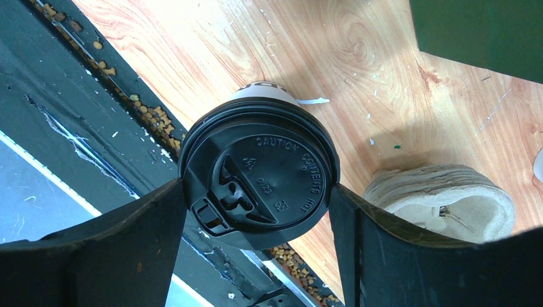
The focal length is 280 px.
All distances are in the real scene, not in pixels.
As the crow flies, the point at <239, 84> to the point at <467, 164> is 23.0 cm.
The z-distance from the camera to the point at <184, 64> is 23.3 cm.
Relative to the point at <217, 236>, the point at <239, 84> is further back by 8.8 cm.
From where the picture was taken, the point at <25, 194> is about 30.2 cm away.
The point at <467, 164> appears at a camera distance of 26.4 cm.
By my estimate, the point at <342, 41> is 21.9 cm from the camera.
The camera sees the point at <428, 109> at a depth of 24.1 cm.
